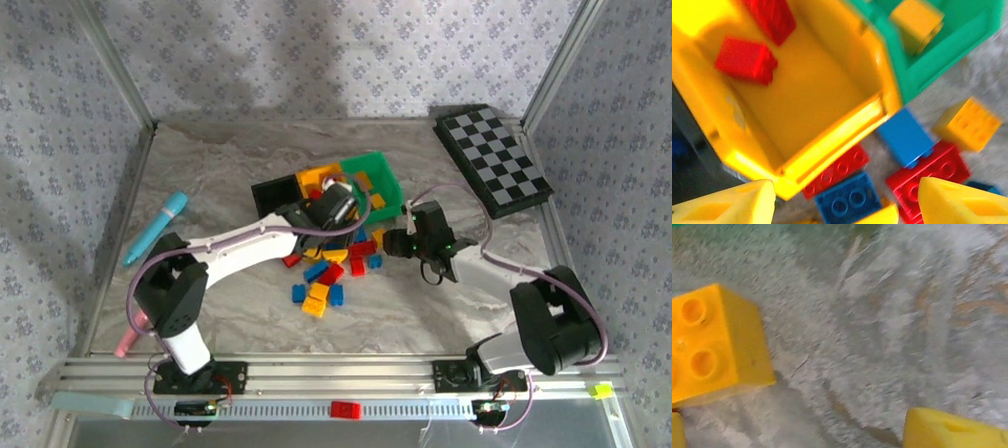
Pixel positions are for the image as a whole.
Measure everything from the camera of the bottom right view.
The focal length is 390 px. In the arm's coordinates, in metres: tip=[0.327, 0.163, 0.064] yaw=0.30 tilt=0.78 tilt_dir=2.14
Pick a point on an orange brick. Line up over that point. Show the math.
Orange brick: pixel (700, 347)
Where the gripper would land: (828, 420)
Error right in the image ≈ -0.029 m
Error up in the image ≈ 0.022 m
Image right, in the arm's axes = (cos(yaw), sin(yaw)) = (cos(0.30), sin(0.30)) = (0.955, 0.296)
Image up, in the arm's axes = (-sin(yaw), cos(yaw)) = (-0.296, 0.955)
Move = error right × image right + error up × image up = -0.029 × (0.955, 0.296) + 0.022 × (-0.296, 0.955) = (-0.034, 0.012) m
New position = tip + move = (0.327, 0.163) + (-0.034, 0.012) = (0.293, 0.175) m
Length of the move = √((-0.034)² + 0.012²) = 0.036 m
Lined up already (within 0.02 m)? 0.036 ≥ 0.02, so no
